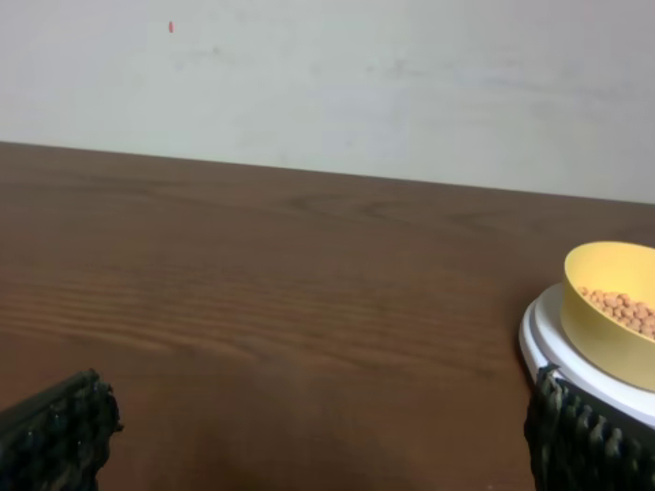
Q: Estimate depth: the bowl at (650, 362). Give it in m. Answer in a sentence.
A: In this image, the depth of the bowl at (650, 362) is roughly 0.254 m.
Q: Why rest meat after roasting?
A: Resting lets the juices settle, so less is lost when the meat is cut.
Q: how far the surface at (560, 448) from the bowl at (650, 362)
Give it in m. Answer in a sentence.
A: The distance separating the surface at (560, 448) and the bowl at (650, 362) is roughly 0.219 m.
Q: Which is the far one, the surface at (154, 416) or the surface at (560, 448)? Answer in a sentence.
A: Of the surface at (154, 416) and the surface at (560, 448), the one farther from the camera is the surface at (154, 416).
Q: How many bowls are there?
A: There is one bowl.
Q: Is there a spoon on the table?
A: No
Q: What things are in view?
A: Wooden table, pale wall, yellow bowl of small round pieces, white base, black gripper fingers
